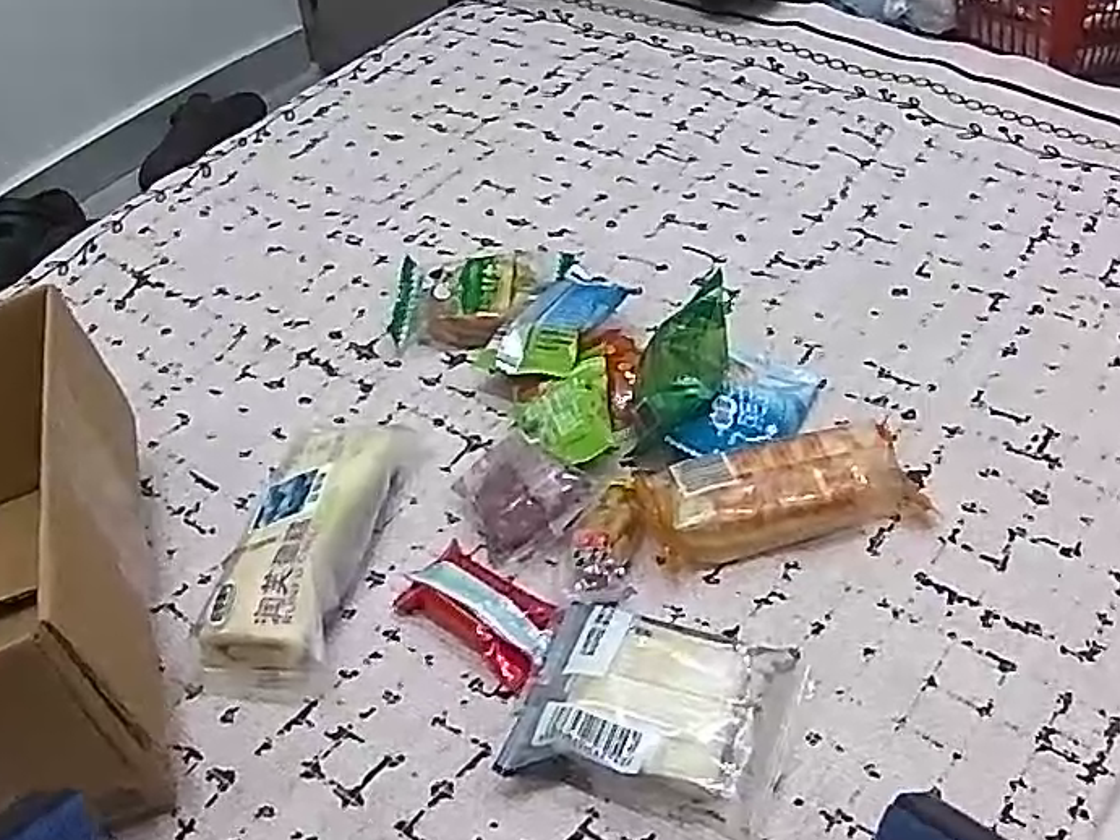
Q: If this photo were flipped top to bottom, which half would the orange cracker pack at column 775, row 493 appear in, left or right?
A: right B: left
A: A
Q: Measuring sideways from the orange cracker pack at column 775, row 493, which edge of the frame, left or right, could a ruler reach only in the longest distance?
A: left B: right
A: A
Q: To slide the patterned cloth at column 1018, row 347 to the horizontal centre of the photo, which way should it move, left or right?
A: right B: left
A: B
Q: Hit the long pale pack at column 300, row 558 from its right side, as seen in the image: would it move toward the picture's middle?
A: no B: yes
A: A
